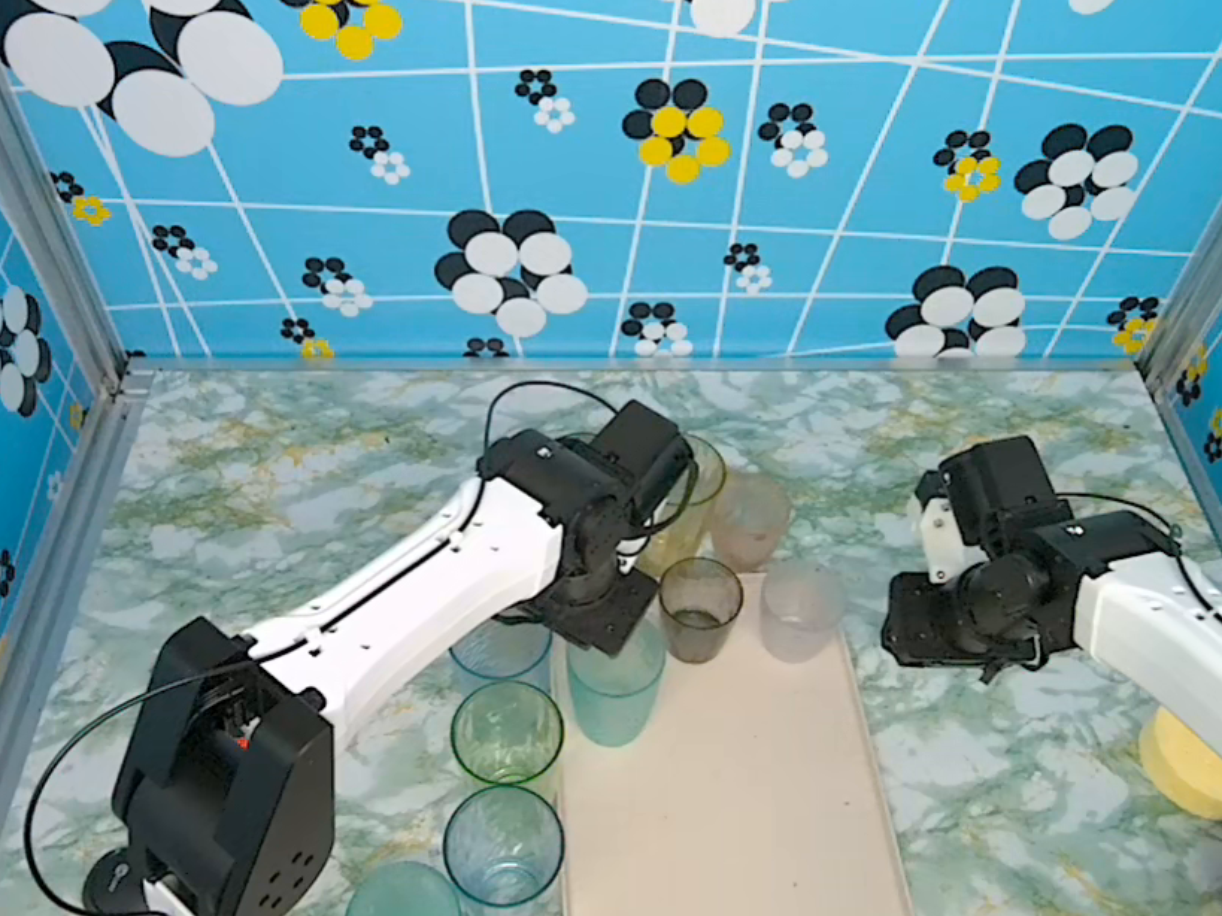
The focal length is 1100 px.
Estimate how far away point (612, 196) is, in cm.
111.3
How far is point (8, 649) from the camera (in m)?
1.064
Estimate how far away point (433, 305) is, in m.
1.213
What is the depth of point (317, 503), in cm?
111.8
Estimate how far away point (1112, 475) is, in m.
1.128
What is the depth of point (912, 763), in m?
0.932
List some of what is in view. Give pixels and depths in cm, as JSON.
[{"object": "blue glass", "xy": [502, 857], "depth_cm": 86.0}, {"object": "beige plastic tray", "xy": [716, 860], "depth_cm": 87.7}]
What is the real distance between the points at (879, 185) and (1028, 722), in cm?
53.0
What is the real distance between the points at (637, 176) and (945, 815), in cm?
65.1
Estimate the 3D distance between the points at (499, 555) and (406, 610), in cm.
6.2
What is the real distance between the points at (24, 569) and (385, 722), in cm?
44.0
